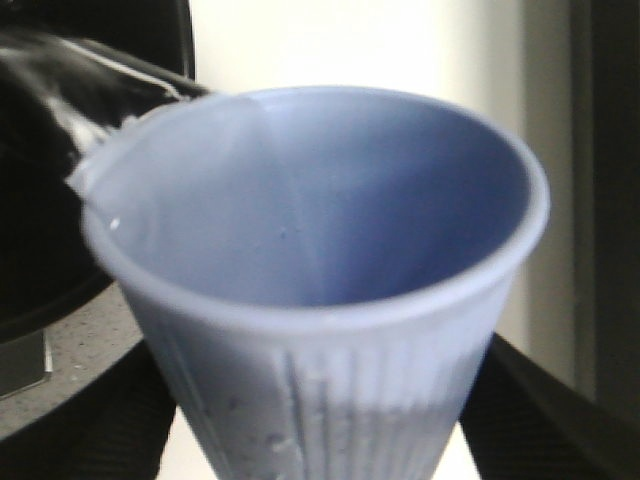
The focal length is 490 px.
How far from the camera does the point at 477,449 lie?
0.343 feet

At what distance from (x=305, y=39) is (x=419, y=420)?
31.9 centimetres

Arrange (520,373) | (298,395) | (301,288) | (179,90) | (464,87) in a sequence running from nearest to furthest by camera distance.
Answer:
(298,395)
(520,373)
(301,288)
(179,90)
(464,87)

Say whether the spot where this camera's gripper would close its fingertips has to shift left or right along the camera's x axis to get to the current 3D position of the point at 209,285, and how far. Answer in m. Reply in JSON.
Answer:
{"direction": "left", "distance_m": 0.028}

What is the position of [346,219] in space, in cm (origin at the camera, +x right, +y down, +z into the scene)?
(0.6, -0.2, 12.2)

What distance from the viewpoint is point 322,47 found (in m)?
0.35

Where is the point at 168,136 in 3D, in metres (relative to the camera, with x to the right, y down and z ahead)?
(-0.032, -0.019, 0.101)

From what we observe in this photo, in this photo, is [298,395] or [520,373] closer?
[298,395]

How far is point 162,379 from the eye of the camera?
0.323 feet

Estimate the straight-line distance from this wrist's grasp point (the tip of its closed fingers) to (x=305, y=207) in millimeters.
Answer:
38

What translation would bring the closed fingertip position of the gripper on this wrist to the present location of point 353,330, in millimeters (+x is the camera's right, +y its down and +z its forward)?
(3, -20, -59)

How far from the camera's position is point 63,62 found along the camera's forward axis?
13.9 centimetres

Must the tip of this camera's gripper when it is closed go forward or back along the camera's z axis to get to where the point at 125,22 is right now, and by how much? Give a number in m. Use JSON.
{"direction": "forward", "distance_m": 0.068}

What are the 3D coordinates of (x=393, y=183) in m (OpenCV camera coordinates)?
(0.016, -0.011, 0.113)

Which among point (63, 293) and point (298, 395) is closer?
point (298, 395)

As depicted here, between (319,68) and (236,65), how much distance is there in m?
0.06

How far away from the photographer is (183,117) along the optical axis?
10.3 cm

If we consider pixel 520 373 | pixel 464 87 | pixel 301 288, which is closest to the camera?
pixel 520 373

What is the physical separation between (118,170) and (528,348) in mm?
320

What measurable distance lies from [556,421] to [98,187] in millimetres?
85

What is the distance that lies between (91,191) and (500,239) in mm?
72

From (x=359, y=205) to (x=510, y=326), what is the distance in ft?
0.88

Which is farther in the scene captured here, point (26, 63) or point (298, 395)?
point (26, 63)

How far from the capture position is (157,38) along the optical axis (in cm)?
18.3

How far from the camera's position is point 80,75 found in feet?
0.46

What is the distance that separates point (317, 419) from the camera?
0.232 ft

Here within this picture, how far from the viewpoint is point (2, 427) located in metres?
0.28
